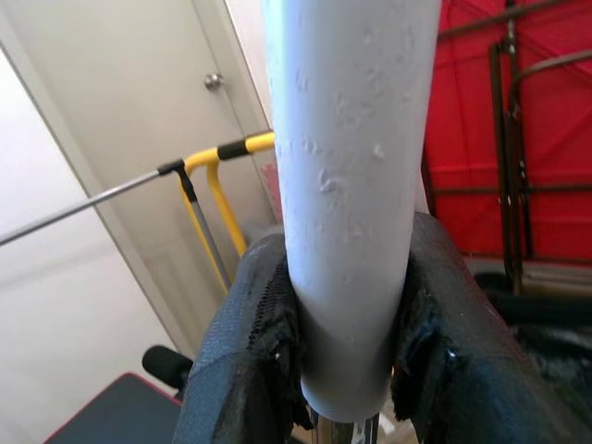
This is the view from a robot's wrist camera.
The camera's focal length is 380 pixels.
Is point (x=502, y=150) nearer to the camera than point (x=134, y=283), or the other way round?
a: point (x=502, y=150) b: point (x=134, y=283)
a
depth of point (x=290, y=165)
a: 59 millimetres b: 33 millimetres
a
What depth does the camera see point (x=368, y=112) at?
a: 115 millimetres b: 55 millimetres
b
What distance is there between point (x=200, y=221) and point (x=368, y=112)?
a: 967 millimetres b: 678 millimetres c: 1379 millimetres
a
Looking at this photo, is point (x=310, y=370) farther from the camera than point (x=200, y=221)?
a: No b: Yes
a
